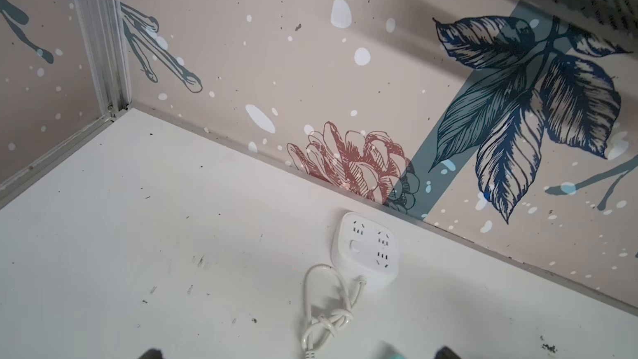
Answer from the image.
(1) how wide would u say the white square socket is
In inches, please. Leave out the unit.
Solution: 4.0
